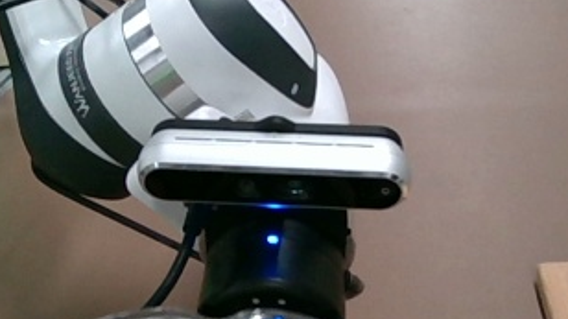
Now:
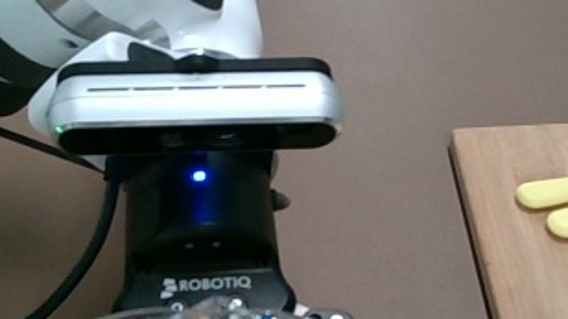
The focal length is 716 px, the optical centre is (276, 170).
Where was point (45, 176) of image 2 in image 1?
[125, 300]
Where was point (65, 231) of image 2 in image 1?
out of view
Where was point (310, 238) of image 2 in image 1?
out of view
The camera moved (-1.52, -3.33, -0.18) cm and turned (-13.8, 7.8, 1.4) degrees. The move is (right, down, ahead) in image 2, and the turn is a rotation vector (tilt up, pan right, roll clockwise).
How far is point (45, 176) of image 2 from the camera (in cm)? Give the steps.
Same point in image 1: (125, 300)
Lens distortion: small
Without the rotation = (125, 300) rotated by (13.8, -7.8, -1.4) degrees = (24, 132)
Shift in y = 132 - 176 = -44 px
Pixels from centre = 132 - 170 = -38 px
Depth = (focal length * move down - pixels from centre * move ahead) / shift = (716 * (-3.33) - (-38) * (-0.18)) / (-44) = (-2384.28 - 6.84) / (-44) = -2391.12 / (-44) = 54.3 cm
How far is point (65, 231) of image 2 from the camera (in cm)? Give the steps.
Same point in image 1: out of view, so can't triangulate
Estimated depth ~ 50.9 cm
